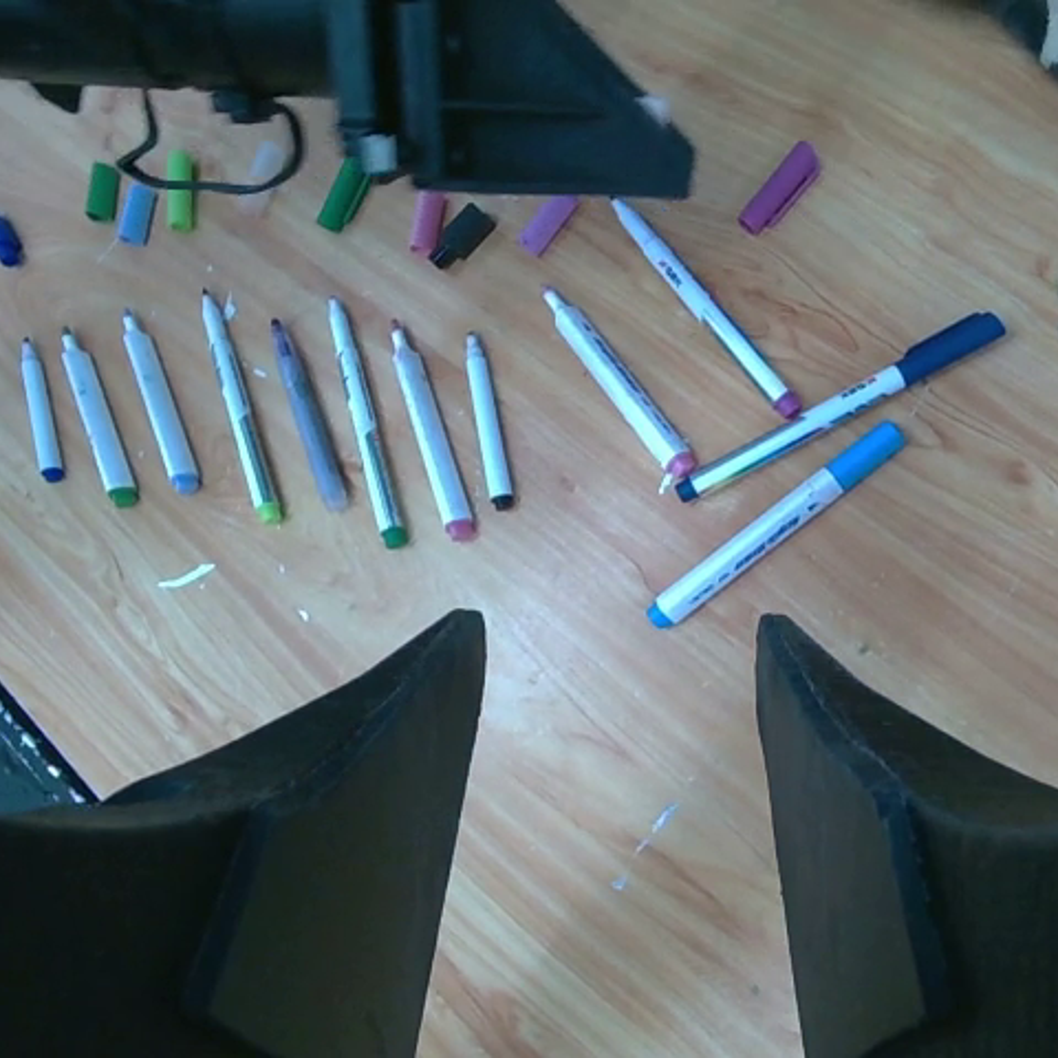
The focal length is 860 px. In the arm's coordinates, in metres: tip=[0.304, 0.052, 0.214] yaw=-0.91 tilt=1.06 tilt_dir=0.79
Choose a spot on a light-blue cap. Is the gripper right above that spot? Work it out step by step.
Light-blue cap: pixel (884, 439)
Spot straight below the gripper: (758, 660)
Error right in the image ≈ 0.052 m
Error up in the image ≈ 0.084 m
Image right, in the arm's axes = (cos(yaw), sin(yaw)) = (cos(-0.91), sin(-0.91)) = (0.614, -0.790)
Image up, in the arm's axes = (-sin(yaw), cos(yaw)) = (0.790, 0.614)
Move = error right × image right + error up × image up = 0.052 × (0.614, -0.790) + 0.084 × (0.790, 0.614) = (0.098, 0.010) m
Goal = tip + move = (0.304, 0.052) + (0.098, 0.010) = (0.402, 0.062) m
Distance to move = √(0.098² + 0.010²) = 0.099 m
Lined up (within 0.02 m)? 0.099 ≥ 0.02, so no
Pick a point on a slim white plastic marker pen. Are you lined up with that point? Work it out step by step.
Slim white plastic marker pen: pixel (179, 461)
Spot straight below the gripper: (758, 660)
Error right in the image ≈ -0.282 m
Error up in the image ≈ 0.098 m
Image right, in the arm's axes = (cos(yaw), sin(yaw)) = (cos(-0.91), sin(-0.91)) = (0.614, -0.790)
Image up, in the arm's axes = (-sin(yaw), cos(yaw)) = (0.790, 0.614)
Move = error right × image right + error up × image up = -0.282 × (0.614, -0.790) + 0.098 × (0.790, 0.614) = (-0.096, 0.283) m
Goal = tip + move = (0.304, 0.052) + (-0.096, 0.283) = (0.208, 0.335) m
Distance to move = √((-0.096)² + 0.283²) = 0.299 m
Lined up (within 0.02 m)? 0.299 ≥ 0.02, so no
